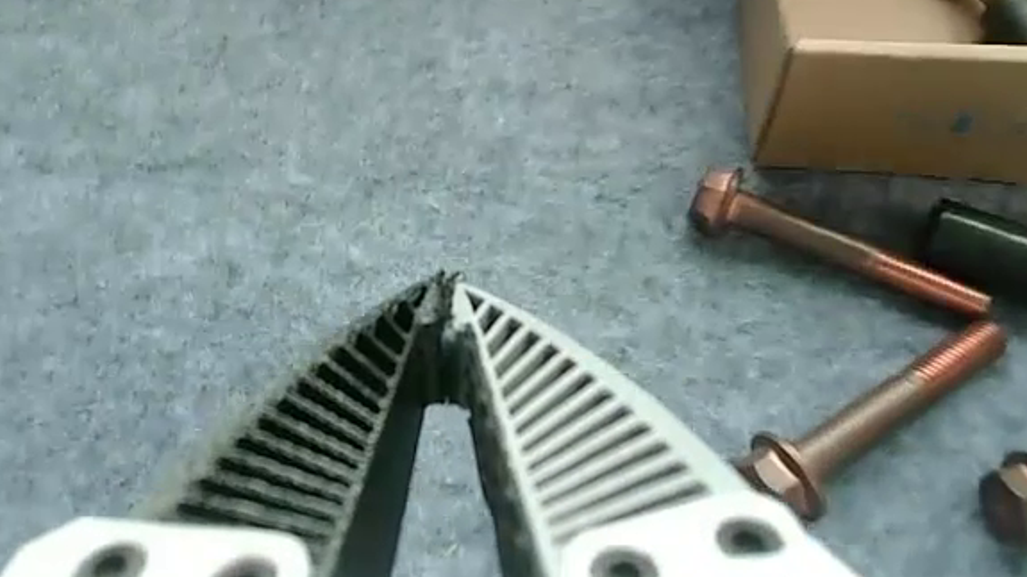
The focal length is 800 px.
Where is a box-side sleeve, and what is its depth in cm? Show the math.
Pixel: (993, 236)
Opposite edges: (985, 291), (1011, 220)
Apparent size = √((1011 - 985)² + (291 - 220)²) = 76 px
Real size ≈ 1.9 cm
Depth = focal length × real size / apparent size = 800 × 1.9 / 76 = 20.0 cm
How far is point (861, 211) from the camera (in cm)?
22.1
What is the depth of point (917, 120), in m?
0.21
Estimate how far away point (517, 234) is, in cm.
22.6
